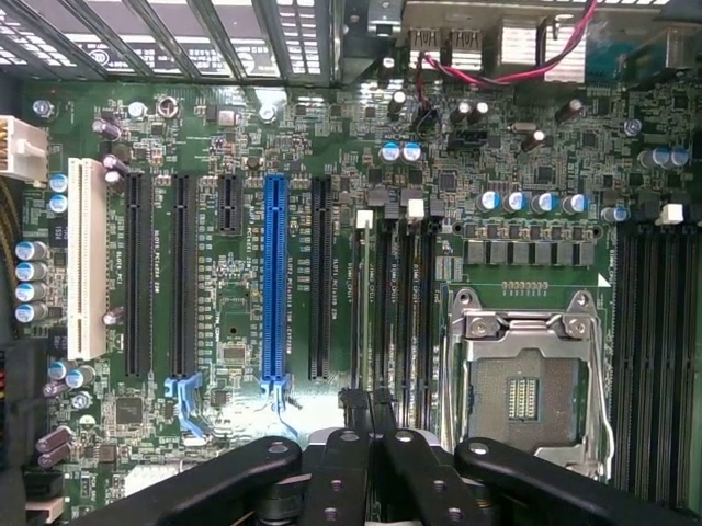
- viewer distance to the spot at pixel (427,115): 7.2 inches
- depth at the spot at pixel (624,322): 8.1 inches
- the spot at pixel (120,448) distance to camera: 7.8 inches
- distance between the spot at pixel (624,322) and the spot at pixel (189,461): 8.5 inches
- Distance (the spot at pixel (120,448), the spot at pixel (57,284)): 3.2 inches
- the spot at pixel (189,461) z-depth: 7.8 inches
